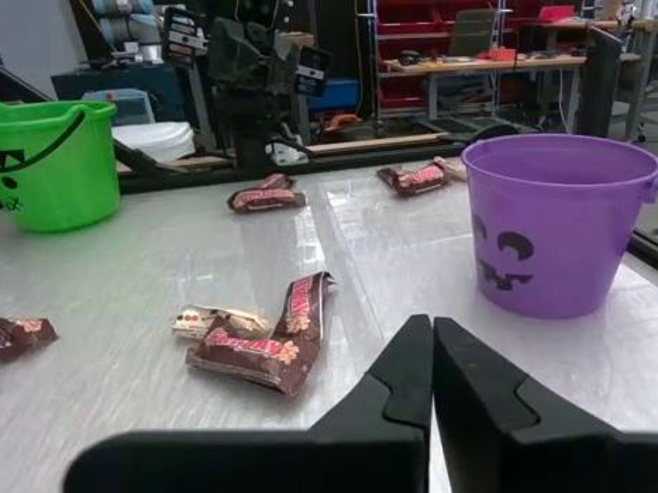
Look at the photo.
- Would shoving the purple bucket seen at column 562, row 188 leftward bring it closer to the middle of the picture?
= yes
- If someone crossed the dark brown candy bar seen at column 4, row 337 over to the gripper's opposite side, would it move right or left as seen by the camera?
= right
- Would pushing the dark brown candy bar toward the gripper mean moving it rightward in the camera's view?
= yes
